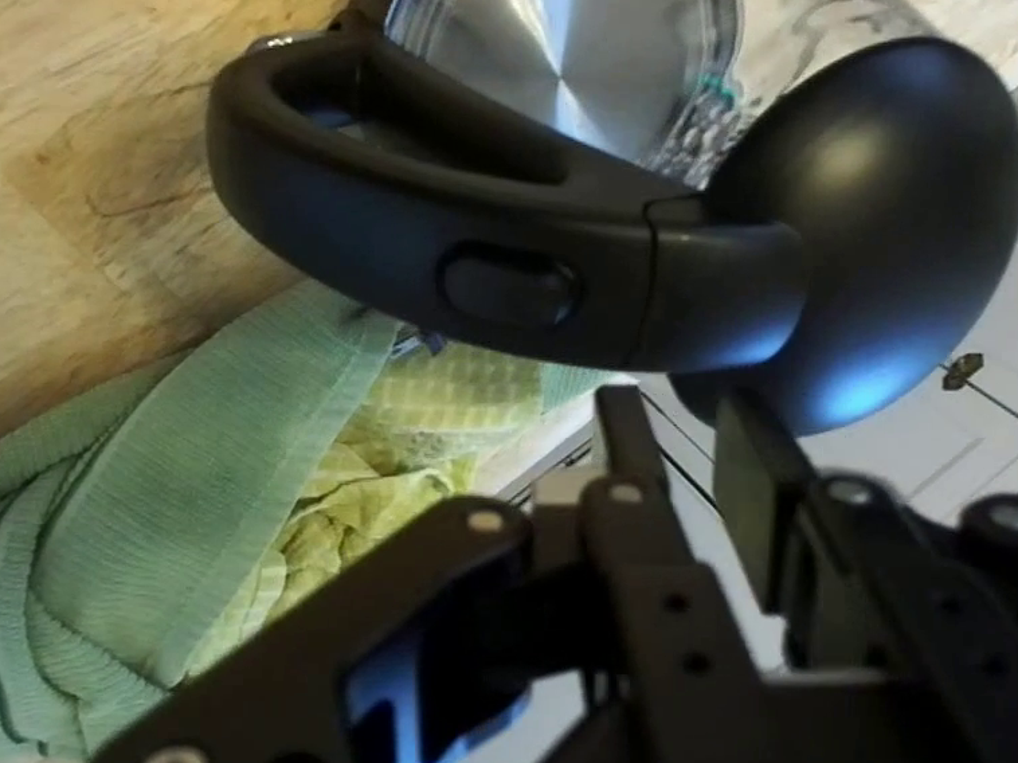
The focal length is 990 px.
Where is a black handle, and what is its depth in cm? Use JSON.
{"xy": [474, 223], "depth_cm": 21.0}
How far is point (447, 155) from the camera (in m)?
0.28
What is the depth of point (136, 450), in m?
0.37
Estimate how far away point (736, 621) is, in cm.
9.7
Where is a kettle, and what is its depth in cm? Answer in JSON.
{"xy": [558, 187], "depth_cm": 22.5}
